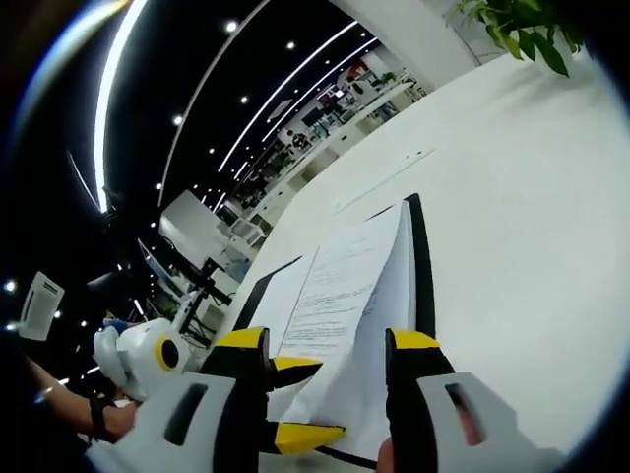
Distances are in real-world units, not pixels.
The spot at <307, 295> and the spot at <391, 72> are 5.963m apart.
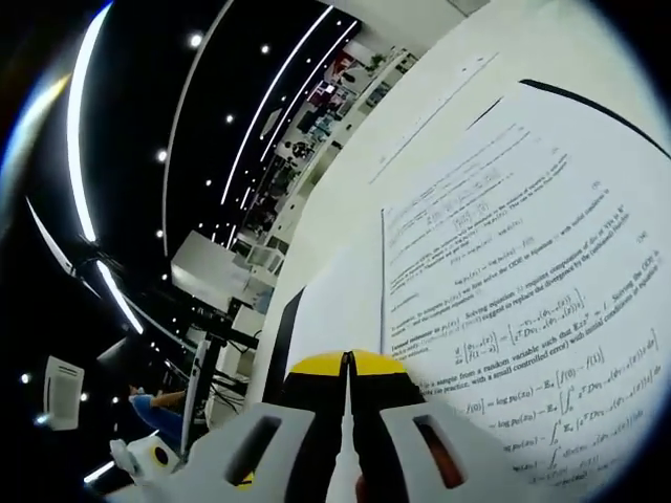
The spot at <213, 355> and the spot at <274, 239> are 2.879m apart.
